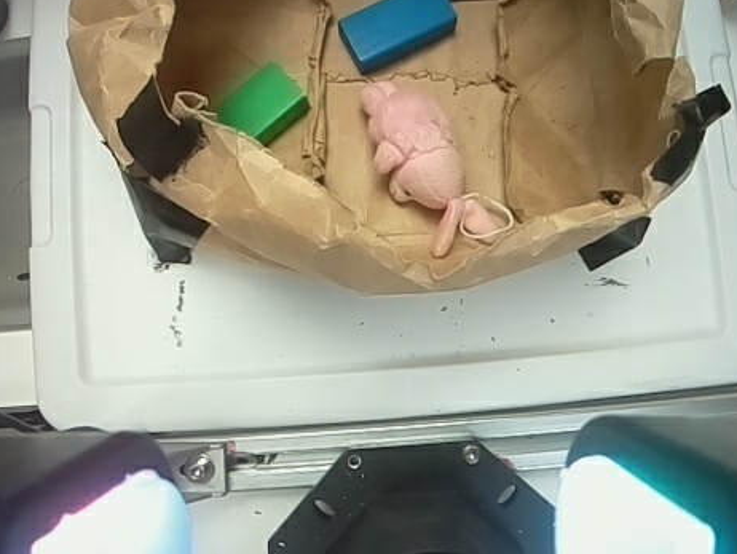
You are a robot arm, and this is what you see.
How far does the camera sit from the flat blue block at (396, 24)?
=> 0.289m
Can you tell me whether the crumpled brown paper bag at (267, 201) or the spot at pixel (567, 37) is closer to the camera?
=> the crumpled brown paper bag at (267, 201)
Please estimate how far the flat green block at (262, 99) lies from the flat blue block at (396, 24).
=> 0.085m
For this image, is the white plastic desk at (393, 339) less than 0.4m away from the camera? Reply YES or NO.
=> YES
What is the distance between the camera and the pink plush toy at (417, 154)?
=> 0.267m
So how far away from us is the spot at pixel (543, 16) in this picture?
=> 0.298m
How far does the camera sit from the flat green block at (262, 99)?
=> 0.282m
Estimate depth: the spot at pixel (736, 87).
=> 0.306m
